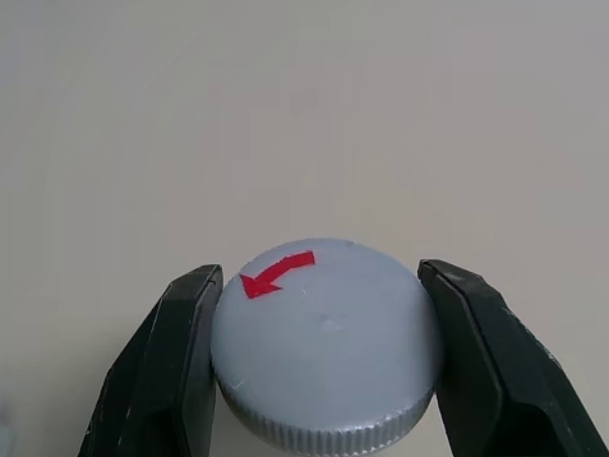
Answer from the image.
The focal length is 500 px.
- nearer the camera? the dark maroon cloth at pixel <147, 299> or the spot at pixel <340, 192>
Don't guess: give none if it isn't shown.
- none
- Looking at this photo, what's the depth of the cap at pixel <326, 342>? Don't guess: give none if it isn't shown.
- I'd estimate 0.099 m.
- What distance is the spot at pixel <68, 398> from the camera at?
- Roughly 0.169 m.
